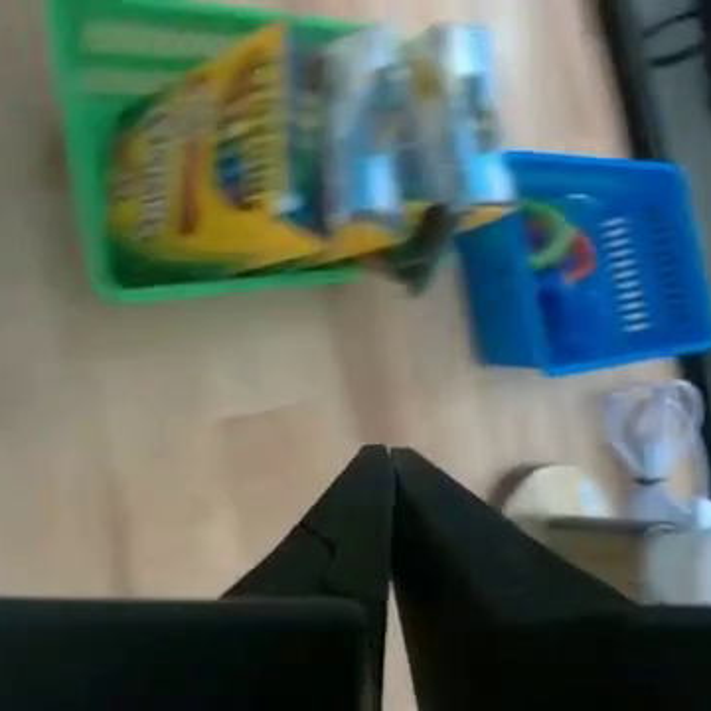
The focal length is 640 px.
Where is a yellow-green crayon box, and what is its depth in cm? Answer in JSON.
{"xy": [214, 188], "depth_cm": 21.1}
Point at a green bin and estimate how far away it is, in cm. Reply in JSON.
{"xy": [127, 42], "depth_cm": 26.6}
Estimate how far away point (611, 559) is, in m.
0.299
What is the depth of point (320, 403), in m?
0.306
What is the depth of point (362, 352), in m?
0.323
